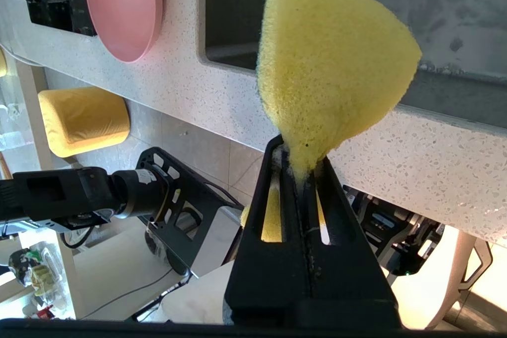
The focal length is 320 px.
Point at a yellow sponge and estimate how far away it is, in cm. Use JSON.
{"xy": [84, 112], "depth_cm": 205.3}
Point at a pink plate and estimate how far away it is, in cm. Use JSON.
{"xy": [124, 1], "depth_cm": 53.3}
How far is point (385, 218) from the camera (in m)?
1.038
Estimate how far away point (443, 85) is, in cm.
39.7
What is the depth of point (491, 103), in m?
0.337
